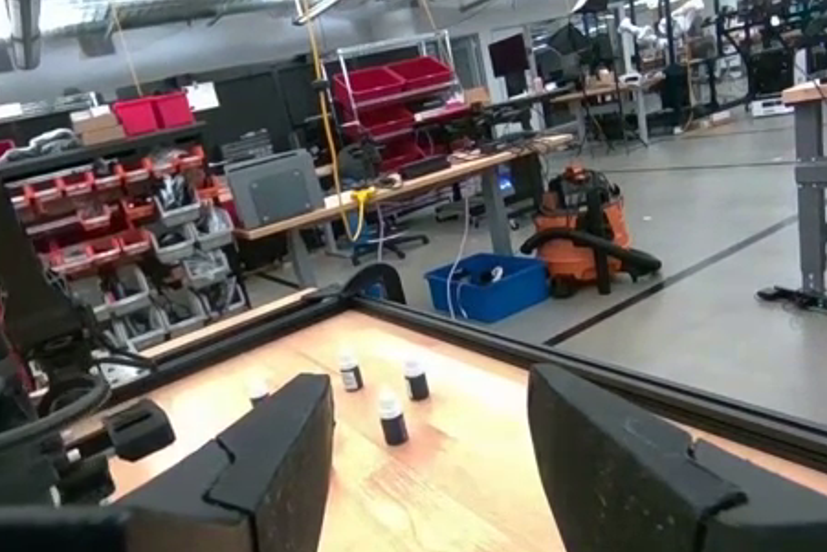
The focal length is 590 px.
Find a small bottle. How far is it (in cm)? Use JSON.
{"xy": [395, 428], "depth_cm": 46.9}
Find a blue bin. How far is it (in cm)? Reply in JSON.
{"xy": [492, 301], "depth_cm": 283.2}
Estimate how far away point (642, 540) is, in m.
0.069
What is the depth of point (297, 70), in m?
4.517
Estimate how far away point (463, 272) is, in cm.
316.2
